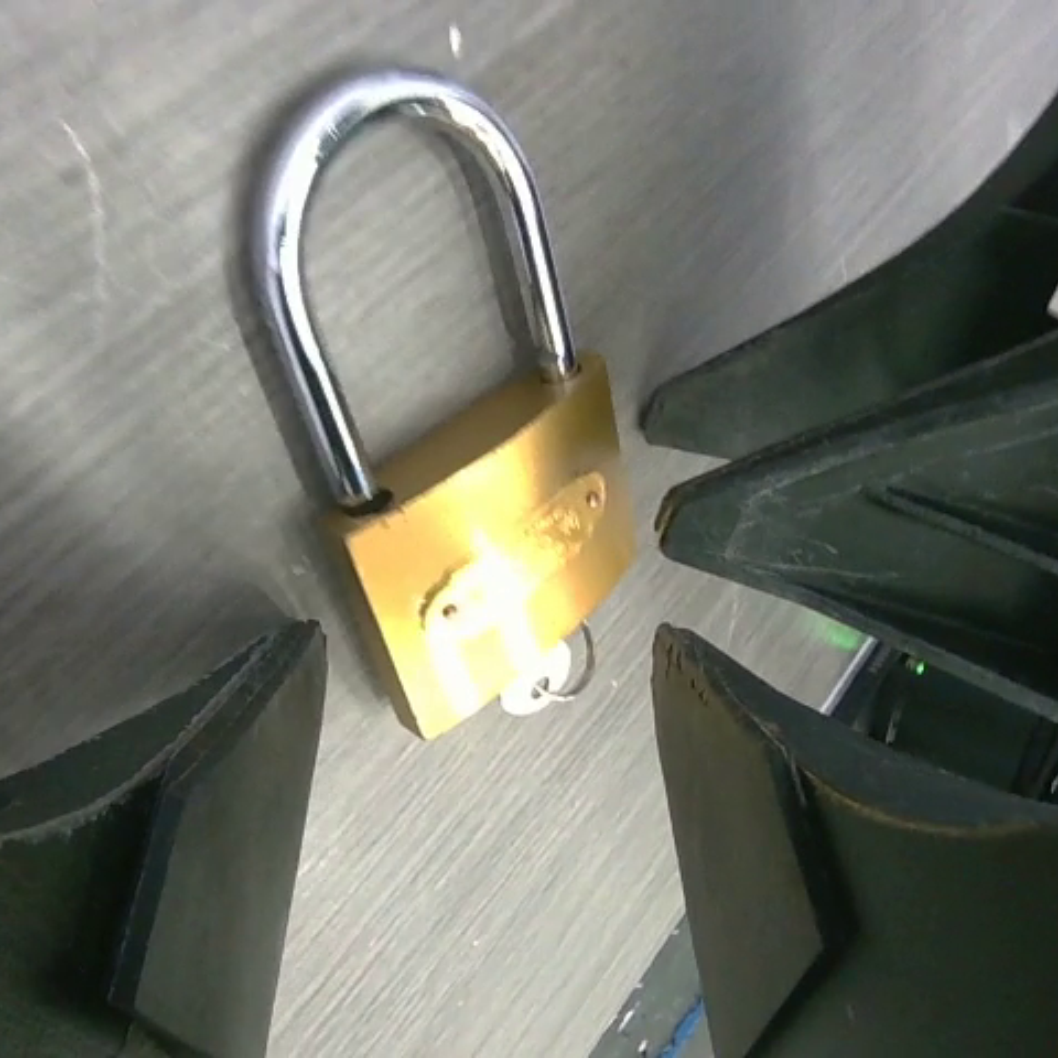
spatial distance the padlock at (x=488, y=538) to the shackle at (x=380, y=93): 7.5 centimetres
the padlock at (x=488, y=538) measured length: 11.1 centimetres
